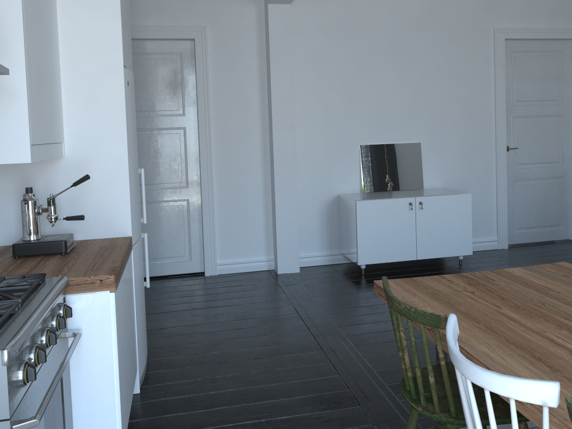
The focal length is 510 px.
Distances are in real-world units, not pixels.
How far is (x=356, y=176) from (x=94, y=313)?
375cm

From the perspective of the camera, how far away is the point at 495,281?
238cm

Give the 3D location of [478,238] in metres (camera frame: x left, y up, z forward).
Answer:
(-2.15, -0.26, 5.84)

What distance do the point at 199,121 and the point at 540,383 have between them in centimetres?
422

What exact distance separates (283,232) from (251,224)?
1.19ft

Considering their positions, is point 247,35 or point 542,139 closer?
point 247,35

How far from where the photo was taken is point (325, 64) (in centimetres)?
518

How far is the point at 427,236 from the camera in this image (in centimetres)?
508

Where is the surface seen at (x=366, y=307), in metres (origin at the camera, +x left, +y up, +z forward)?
(-0.64, -0.73, 4.20)

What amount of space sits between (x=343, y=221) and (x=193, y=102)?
1.94 metres

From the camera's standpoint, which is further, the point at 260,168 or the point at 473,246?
the point at 473,246

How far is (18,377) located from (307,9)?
450 cm

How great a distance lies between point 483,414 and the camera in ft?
6.02

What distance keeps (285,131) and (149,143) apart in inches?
53.0

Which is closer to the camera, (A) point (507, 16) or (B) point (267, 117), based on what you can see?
(B) point (267, 117)

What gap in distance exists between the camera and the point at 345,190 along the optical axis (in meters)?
5.43

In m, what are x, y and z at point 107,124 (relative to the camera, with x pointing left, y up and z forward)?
(0.96, 0.48, 2.72)

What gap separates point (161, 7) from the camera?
476 centimetres

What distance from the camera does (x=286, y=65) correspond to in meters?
4.90

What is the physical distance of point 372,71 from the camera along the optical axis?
5290 mm

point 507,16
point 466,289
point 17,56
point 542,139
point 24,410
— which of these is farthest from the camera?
point 542,139

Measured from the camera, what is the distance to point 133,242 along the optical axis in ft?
9.46

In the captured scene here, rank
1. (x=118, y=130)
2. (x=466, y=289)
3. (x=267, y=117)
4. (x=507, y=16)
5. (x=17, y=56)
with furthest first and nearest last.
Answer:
1. (x=507, y=16)
2. (x=267, y=117)
3. (x=118, y=130)
4. (x=466, y=289)
5. (x=17, y=56)
